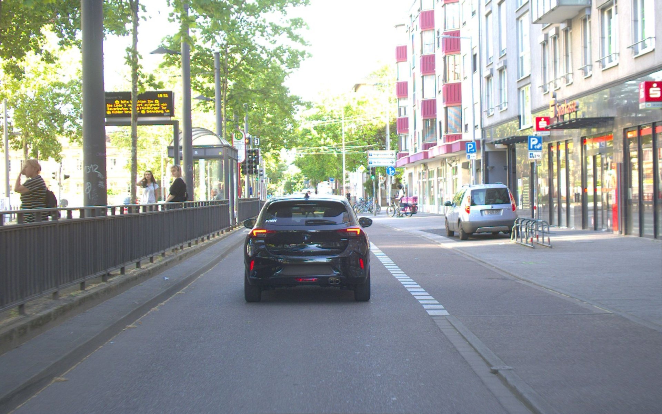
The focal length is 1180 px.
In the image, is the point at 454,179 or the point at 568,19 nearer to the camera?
the point at 568,19

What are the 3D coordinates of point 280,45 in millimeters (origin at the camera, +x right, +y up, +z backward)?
(-1803, 5892, -44386)

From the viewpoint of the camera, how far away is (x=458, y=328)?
44.3 ft

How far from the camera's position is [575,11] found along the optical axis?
118 feet

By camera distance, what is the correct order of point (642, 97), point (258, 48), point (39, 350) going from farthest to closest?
point (258, 48), point (642, 97), point (39, 350)

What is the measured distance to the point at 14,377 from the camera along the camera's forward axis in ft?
29.9

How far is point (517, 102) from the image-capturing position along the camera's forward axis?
1993 inches

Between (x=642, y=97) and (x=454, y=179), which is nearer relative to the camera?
(x=642, y=97)

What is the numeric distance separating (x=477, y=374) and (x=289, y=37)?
34.5 meters

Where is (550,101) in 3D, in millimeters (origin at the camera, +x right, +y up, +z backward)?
(8185, 3706, -43586)

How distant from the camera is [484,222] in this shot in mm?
33888

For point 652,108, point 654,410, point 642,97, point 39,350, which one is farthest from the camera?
point 642,97

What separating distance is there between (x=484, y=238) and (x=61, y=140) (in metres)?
42.8

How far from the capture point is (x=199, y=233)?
81.4 feet

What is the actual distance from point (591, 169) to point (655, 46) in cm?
818

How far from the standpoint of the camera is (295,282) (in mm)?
14726

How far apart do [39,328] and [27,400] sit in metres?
2.41

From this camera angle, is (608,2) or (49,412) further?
(608,2)

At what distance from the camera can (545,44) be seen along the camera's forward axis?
44172 mm

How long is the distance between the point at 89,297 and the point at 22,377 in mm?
4664

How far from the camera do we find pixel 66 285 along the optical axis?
12.3 meters

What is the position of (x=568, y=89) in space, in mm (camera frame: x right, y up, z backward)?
(8304, 3900, -41031)

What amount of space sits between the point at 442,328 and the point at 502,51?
138 ft
